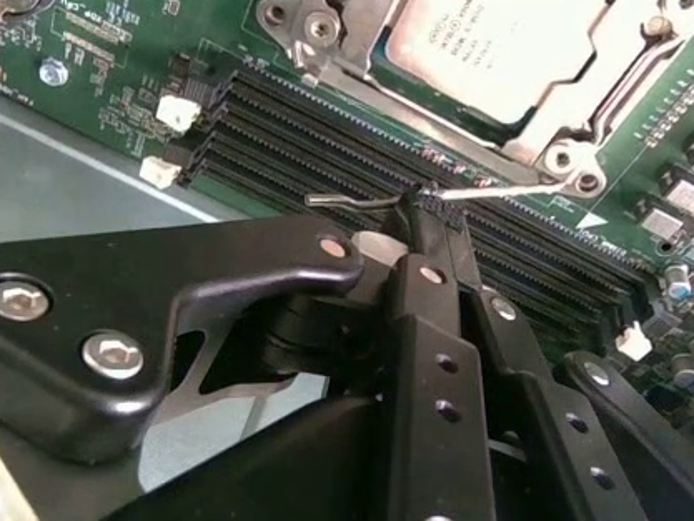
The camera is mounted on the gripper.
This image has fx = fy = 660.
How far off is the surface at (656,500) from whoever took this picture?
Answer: 9.7 centimeters
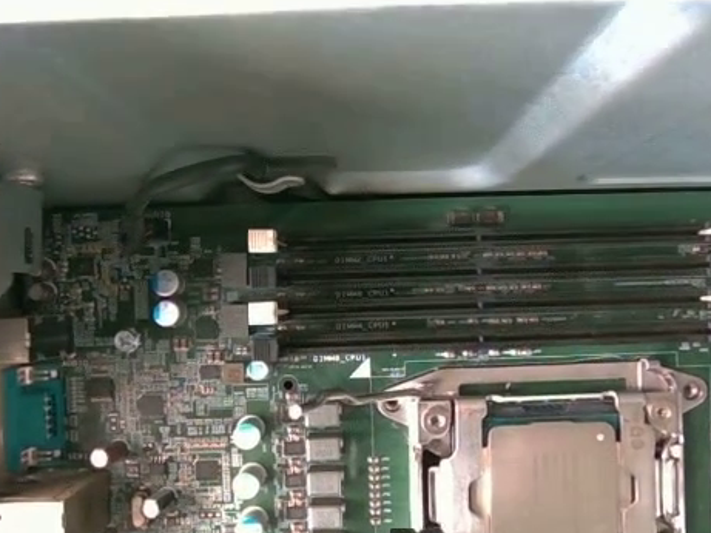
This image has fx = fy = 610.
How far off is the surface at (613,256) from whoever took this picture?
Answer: 18.7 centimeters
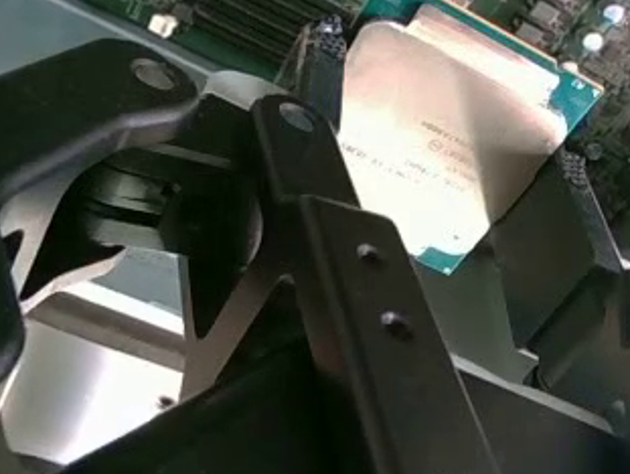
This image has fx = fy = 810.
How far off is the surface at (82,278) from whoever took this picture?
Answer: 11.3 centimeters
